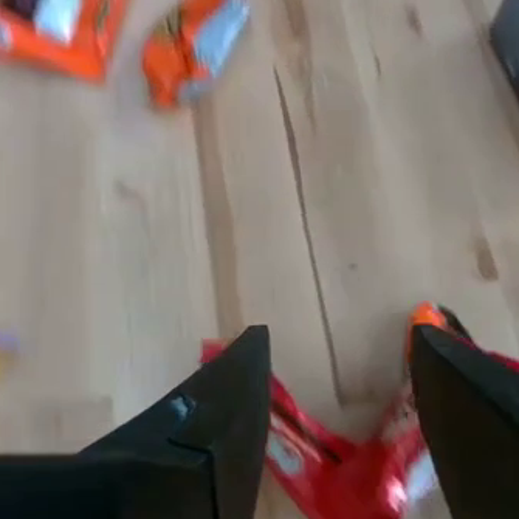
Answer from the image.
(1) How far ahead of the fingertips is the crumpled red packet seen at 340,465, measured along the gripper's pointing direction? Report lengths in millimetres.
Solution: 44 millimetres.
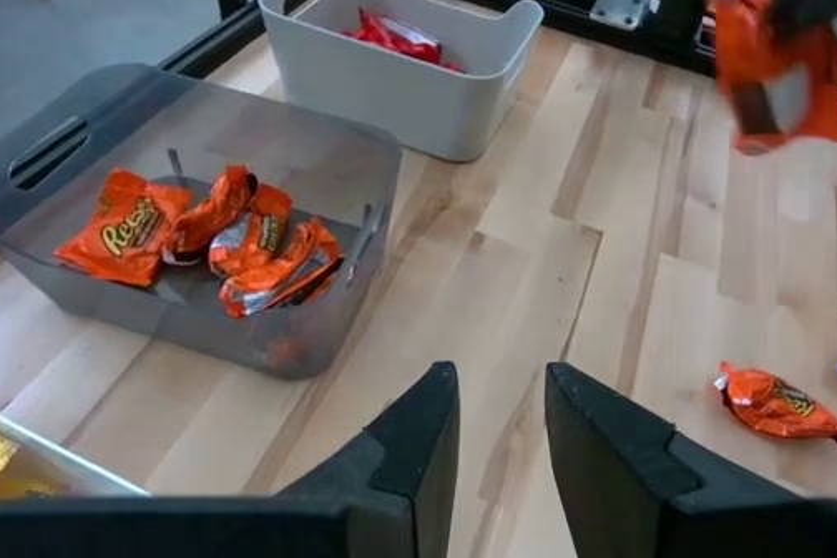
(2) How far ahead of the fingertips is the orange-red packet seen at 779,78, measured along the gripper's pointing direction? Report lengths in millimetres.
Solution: 119 millimetres.
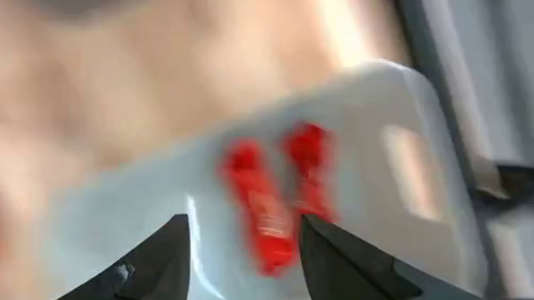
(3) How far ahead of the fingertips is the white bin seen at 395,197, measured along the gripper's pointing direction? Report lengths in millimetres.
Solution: 106 millimetres.
